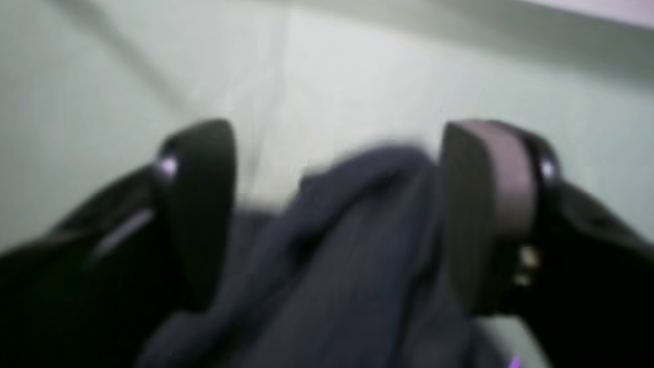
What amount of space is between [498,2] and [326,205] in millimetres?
249

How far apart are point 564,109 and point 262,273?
0.26 m

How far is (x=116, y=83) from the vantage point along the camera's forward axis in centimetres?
34.2

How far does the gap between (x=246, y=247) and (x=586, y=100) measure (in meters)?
0.29

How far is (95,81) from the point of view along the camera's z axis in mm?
342

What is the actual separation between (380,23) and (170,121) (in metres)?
0.19

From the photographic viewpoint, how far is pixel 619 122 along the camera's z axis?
13.87 inches

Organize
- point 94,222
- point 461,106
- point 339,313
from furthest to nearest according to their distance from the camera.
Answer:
point 461,106 → point 339,313 → point 94,222

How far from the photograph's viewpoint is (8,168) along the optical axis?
0.31 meters

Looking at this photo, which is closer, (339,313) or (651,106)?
(339,313)

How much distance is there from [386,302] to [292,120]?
5.75 inches

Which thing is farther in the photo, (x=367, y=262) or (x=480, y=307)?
(x=367, y=262)

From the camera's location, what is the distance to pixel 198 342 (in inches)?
10.37

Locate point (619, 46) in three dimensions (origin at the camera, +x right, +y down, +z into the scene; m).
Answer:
(0.254, -0.119, 0.384)

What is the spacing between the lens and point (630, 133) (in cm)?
34.8

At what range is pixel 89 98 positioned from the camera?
0.34 m

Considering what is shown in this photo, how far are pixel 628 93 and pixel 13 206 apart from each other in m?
0.46

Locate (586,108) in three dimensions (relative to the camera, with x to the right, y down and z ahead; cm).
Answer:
(20.6, -6.0, 35.5)

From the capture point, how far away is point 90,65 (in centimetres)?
34.7

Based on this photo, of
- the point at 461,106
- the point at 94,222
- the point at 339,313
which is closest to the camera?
the point at 94,222

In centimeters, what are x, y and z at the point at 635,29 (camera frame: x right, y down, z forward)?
(27.5, -13.8, 39.4)

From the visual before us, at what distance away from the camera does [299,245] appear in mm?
295
